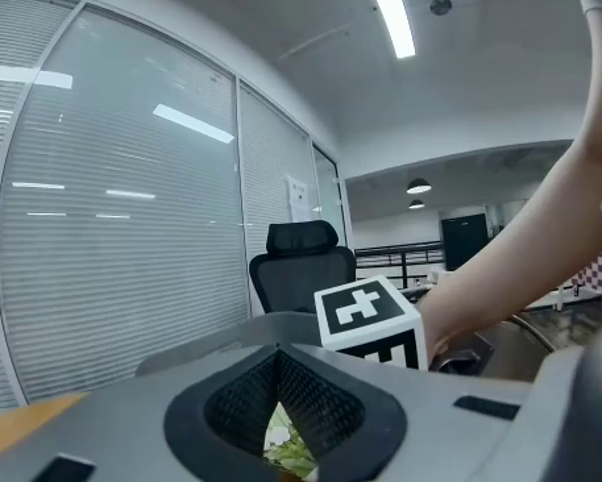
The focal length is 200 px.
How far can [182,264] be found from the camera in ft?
2.433

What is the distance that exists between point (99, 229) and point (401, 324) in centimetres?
82.4

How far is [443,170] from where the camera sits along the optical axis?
14.280ft

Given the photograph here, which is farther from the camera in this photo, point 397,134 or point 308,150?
point 397,134

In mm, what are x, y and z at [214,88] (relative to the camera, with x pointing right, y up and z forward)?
(-506, 953, 971)

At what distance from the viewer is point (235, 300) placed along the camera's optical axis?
97.0 centimetres

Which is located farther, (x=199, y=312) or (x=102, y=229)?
(x=199, y=312)

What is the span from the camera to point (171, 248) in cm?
70.9

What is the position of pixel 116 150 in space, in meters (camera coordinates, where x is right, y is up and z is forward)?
(-0.685, 0.353, 0.520)

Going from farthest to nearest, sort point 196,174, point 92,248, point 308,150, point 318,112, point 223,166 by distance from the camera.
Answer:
point 318,112 > point 308,150 > point 223,166 > point 196,174 > point 92,248

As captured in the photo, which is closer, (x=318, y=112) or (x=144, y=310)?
(x=144, y=310)

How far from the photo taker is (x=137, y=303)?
55.7cm

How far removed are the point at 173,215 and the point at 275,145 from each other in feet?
3.449

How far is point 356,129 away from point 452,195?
3443 mm

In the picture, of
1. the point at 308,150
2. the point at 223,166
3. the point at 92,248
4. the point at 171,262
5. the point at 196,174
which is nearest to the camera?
the point at 92,248

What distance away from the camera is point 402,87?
8.171 ft

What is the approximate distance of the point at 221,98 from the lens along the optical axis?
3.357ft

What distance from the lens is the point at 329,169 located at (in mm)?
2598

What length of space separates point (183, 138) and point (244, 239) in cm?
61.4

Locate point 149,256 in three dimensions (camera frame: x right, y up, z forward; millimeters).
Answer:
(-574, -58, 622)

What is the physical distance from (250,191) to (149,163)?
23.94 inches

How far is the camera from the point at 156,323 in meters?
0.606

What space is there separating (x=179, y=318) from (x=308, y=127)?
222.2cm
